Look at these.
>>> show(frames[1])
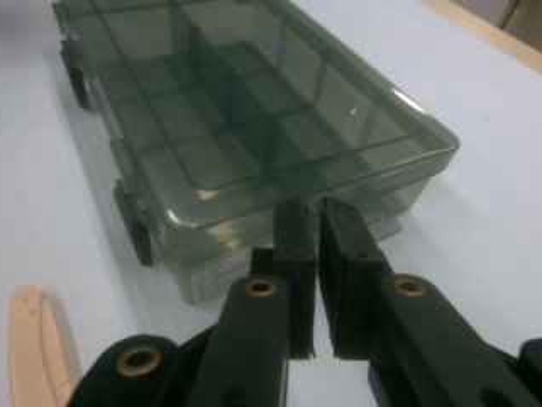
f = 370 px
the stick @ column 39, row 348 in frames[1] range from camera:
12.8 centimeters
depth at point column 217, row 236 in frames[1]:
12.1 centimeters
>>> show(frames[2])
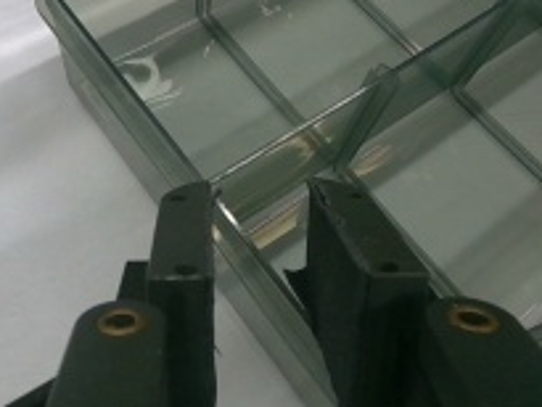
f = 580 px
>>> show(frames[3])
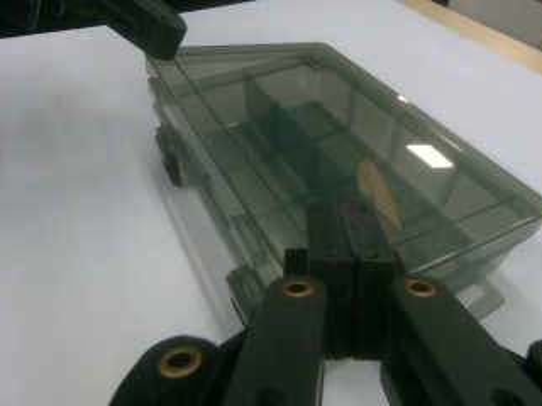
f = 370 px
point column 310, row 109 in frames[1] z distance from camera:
24.2 centimeters
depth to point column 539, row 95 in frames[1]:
28.8 centimeters
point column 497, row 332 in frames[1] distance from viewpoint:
15.5 centimeters
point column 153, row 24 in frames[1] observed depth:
24.8 centimeters
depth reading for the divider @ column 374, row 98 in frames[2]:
14.0 centimeters
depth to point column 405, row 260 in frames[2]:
7.6 centimeters
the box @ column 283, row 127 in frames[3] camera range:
25.8 centimeters
